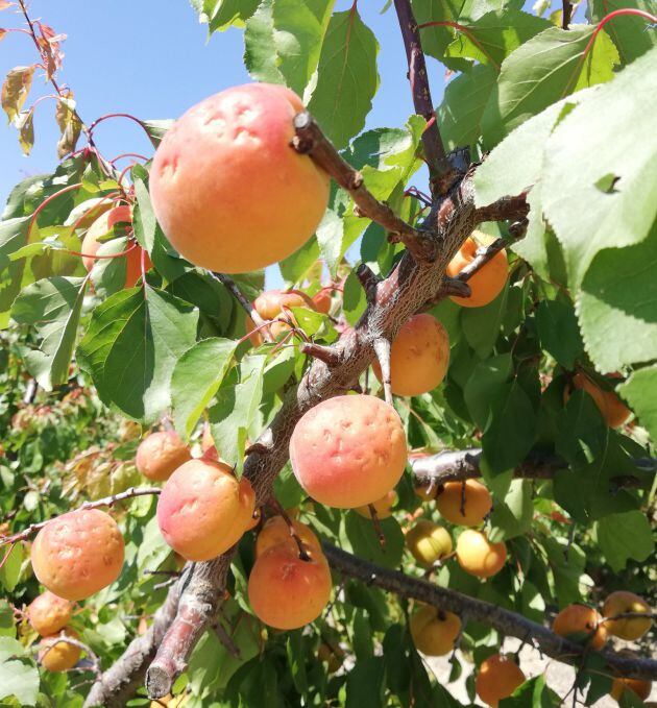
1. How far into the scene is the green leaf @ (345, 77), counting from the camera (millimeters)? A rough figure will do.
around 373 mm
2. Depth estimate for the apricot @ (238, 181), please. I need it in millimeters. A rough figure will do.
around 221 mm
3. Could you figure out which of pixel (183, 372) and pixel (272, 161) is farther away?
pixel (183, 372)
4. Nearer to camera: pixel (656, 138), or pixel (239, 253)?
pixel (656, 138)
